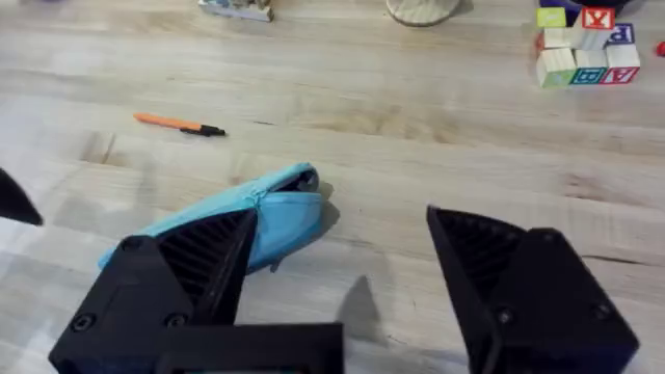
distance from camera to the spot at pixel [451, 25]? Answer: Roughly 50.1 centimeters from the viewpoint.
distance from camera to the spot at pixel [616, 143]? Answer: Roughly 40.0 centimeters from the viewpoint.
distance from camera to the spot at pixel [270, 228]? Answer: Roughly 35.8 centimeters from the viewpoint.
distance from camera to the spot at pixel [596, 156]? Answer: Roughly 39.9 centimeters from the viewpoint.
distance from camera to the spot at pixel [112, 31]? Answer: Roughly 62.2 centimeters from the viewpoint.
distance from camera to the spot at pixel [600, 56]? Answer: Roughly 41.0 centimeters from the viewpoint.
